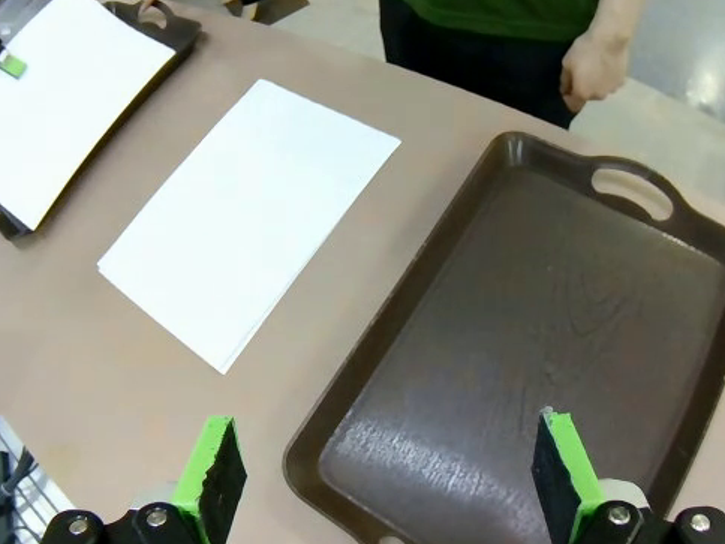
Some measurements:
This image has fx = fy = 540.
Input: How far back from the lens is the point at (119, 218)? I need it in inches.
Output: 22.8 in from the camera.
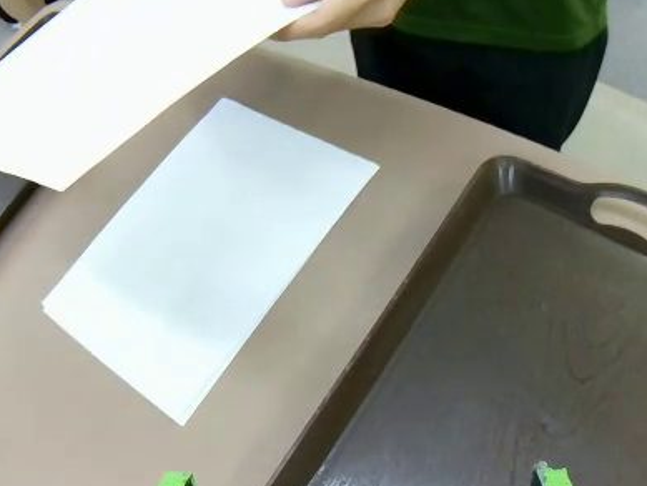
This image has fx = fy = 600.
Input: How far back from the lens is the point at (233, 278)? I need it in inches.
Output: 20.7 in from the camera.
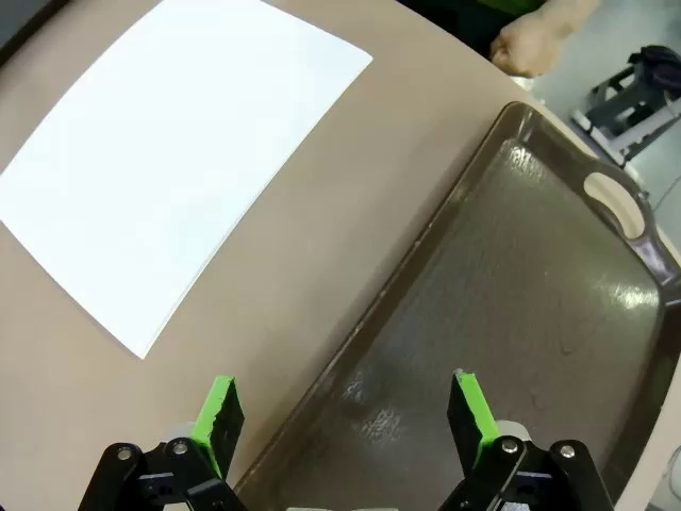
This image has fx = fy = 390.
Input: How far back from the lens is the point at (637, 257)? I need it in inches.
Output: 11.3 in from the camera.
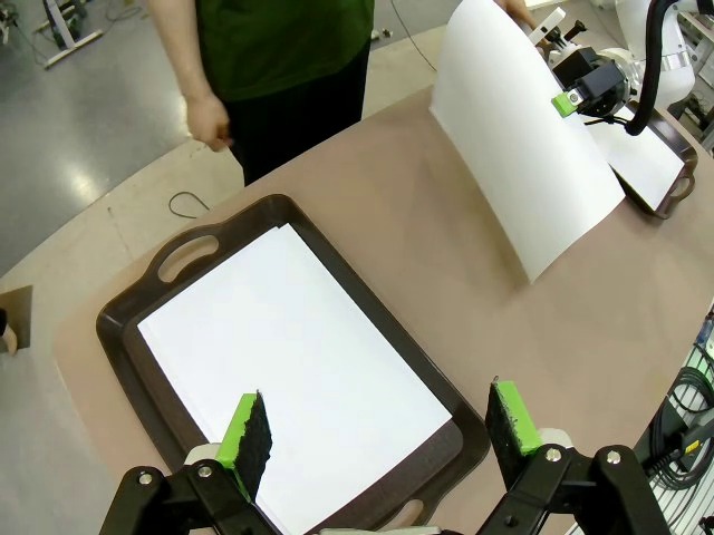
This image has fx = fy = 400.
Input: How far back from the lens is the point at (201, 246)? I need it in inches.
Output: 18.5 in from the camera.
